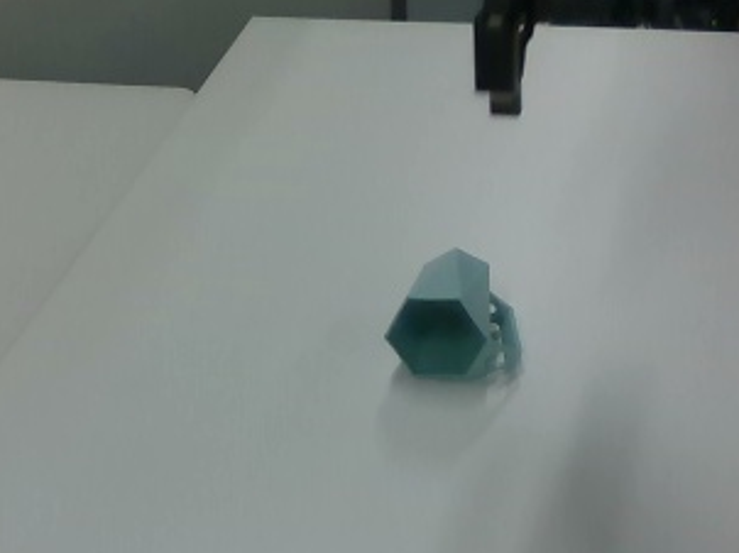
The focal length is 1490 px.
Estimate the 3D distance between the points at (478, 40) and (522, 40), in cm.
4.2
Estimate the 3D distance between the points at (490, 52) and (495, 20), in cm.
2.5
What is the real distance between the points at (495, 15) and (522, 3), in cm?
4.0
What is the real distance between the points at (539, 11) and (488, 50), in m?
0.132
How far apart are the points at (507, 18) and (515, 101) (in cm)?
9.1
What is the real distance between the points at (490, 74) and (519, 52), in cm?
2.7
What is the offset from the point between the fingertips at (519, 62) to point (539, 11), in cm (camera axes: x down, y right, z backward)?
-4.0, 1.7, -1.1
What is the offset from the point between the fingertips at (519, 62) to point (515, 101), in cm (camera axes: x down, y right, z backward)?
3.6, -1.1, 3.5
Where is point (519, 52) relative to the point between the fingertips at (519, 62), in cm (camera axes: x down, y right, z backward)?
1.0, -1.7, 7.2
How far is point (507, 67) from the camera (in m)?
0.991
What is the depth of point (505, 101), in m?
1.039
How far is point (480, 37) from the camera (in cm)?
98.1
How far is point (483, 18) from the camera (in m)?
0.971
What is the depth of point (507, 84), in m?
1.001
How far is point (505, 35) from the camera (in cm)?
97.3
